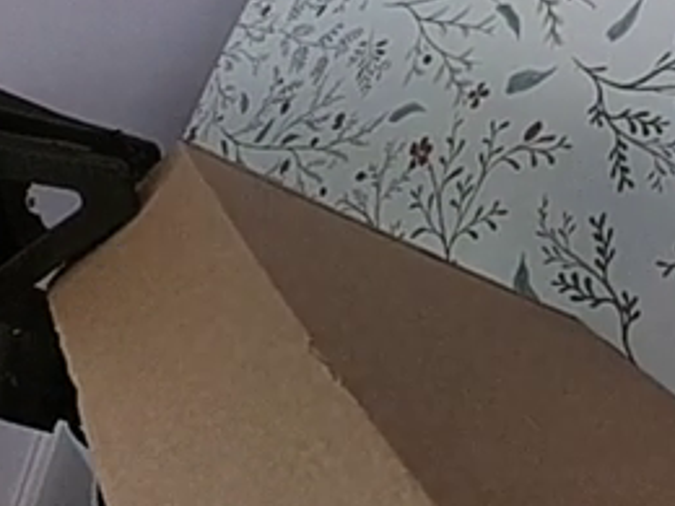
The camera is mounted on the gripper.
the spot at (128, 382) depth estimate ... 18.9 cm
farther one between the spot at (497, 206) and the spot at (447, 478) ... the spot at (497, 206)
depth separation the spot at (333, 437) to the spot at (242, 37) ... 60.4 cm
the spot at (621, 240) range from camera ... 34.1 cm
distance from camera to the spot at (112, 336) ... 20.6 cm
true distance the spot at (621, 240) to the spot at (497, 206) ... 8.1 cm
